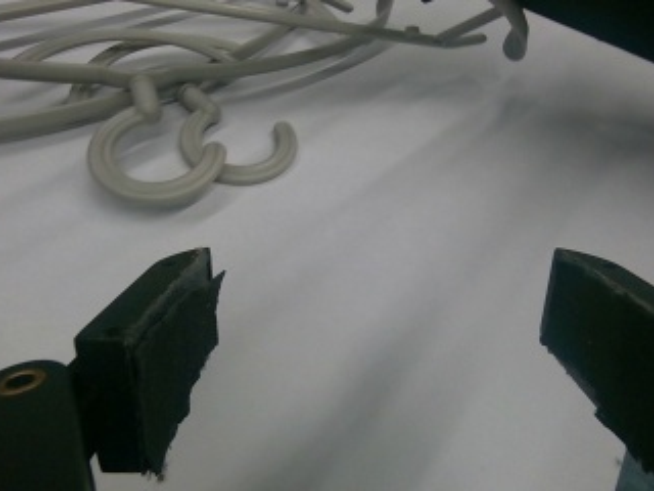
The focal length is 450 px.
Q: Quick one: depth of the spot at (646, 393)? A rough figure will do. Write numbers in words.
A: Seven centimetres.
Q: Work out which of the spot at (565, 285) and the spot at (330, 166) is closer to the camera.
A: The spot at (565, 285).
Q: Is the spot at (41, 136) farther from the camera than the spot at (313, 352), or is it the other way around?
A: The spot at (41, 136).
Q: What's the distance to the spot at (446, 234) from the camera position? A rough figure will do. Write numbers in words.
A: Twenty-four centimetres.
